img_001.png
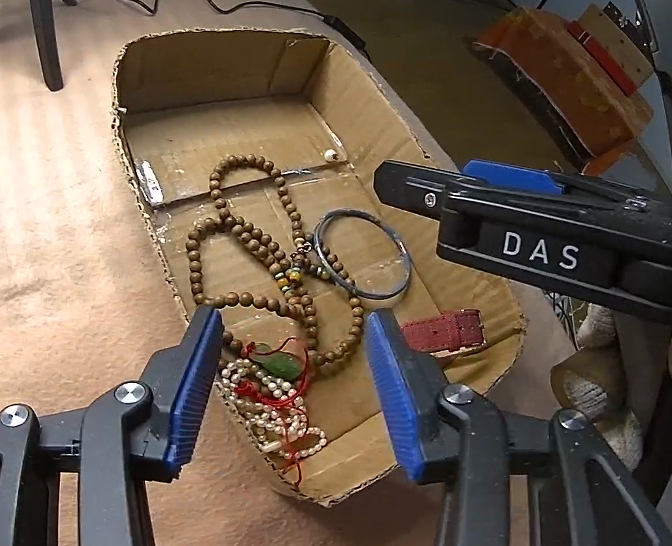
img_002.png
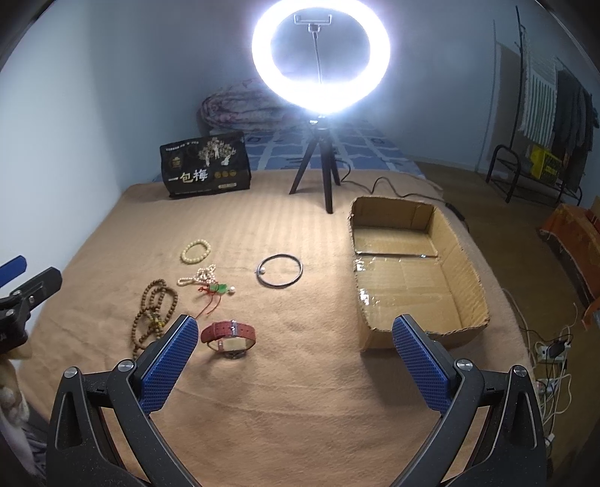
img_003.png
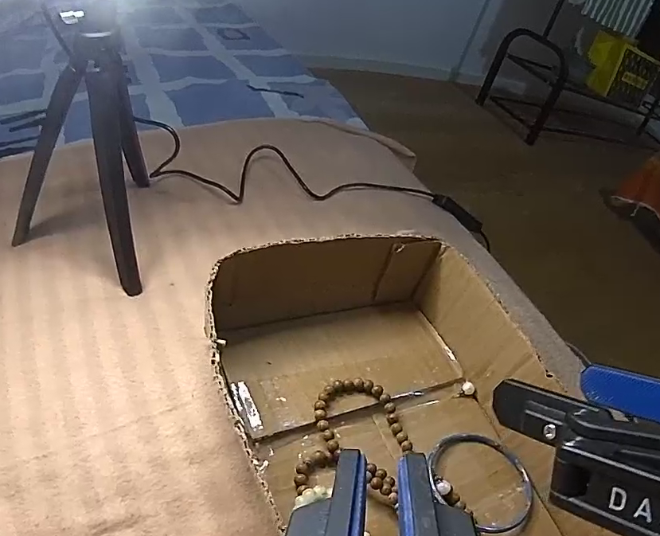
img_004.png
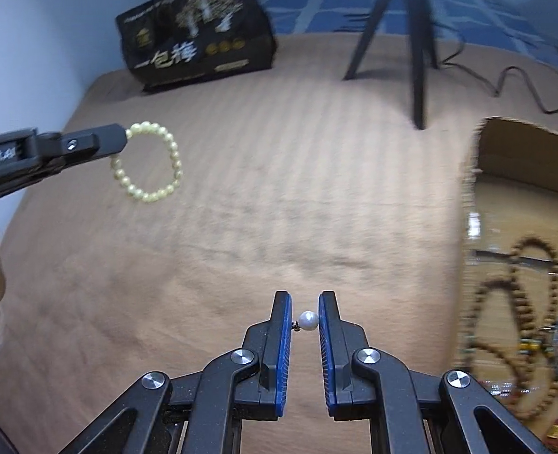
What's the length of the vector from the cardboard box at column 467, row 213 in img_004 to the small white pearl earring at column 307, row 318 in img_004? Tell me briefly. Roughly 0.106 meters.
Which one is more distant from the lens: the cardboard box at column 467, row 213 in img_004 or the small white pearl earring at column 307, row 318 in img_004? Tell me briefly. It would be the cardboard box.
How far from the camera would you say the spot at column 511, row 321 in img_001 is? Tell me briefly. It's 0.224 meters away.
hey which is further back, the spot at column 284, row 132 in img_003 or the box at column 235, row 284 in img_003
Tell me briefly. That's the spot at column 284, row 132 in img_003.
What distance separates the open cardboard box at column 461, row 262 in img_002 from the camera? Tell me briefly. Maybe 0.278 meters.
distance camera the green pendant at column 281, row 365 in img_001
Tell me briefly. It's about 0.195 meters away.
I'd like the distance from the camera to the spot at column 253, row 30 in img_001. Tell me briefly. The depth is 0.227 meters.
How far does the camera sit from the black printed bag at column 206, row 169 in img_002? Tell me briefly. The depth is 0.529 meters.
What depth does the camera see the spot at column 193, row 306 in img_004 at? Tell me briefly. 0.222 meters, roughly.
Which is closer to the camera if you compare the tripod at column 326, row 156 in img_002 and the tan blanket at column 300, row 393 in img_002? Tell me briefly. It looks like the tan blanket is nearer.
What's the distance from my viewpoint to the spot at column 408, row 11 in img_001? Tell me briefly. The depth is 1.317 meters.
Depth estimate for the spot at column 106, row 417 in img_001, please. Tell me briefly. 0.067 meters.
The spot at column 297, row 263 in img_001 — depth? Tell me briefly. It's 0.230 meters away.
